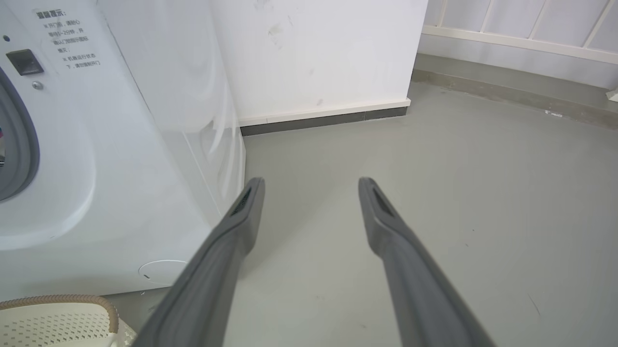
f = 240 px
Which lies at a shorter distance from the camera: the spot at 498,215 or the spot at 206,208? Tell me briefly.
Going with the spot at 206,208.
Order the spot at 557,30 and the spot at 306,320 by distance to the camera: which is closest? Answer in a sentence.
The spot at 306,320 is closest.
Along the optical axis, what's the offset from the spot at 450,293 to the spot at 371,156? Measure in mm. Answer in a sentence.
My estimate is 763 millimeters.
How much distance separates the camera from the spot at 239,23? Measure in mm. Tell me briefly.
709 millimeters from the camera.
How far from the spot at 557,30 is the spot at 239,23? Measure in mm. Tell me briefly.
approx 1426 millimeters
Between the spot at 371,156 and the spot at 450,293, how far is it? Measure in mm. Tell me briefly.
About 789 millimeters.
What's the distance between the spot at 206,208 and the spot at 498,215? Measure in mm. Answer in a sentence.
I'd say 715 millimeters.
